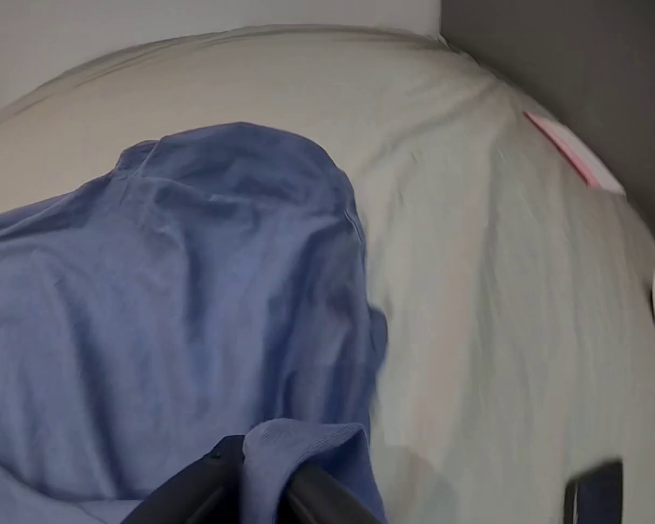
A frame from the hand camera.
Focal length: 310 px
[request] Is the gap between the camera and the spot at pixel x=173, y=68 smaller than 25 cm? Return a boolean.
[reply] False
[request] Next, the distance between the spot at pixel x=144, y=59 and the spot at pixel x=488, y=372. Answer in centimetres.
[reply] Looks like 104.2 cm.
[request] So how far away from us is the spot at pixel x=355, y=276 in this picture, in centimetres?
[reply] It's 20.4 cm away.
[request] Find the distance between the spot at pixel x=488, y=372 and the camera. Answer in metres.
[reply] It's 0.178 m away.
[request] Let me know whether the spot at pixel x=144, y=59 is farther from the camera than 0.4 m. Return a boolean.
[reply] True
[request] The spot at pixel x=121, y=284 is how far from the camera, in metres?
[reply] The spot at pixel x=121, y=284 sits about 0.190 m away.
